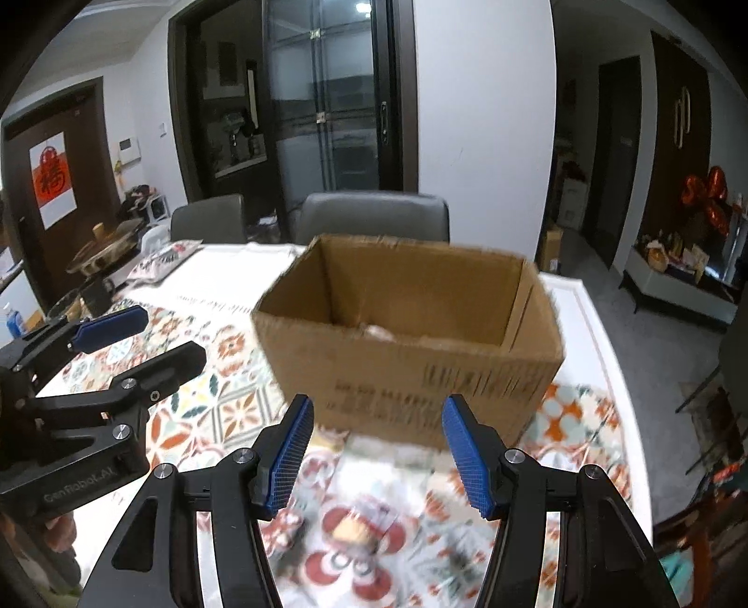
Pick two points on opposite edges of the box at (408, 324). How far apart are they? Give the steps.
Real size ≈ 20.2 cm
Edge pixels: (392, 440), (421, 242)
Size in pixels = √((421 − 392)² + (440 − 242)²) = 200 px
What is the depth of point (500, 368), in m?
0.172
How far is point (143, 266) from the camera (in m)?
0.576
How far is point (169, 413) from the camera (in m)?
0.303
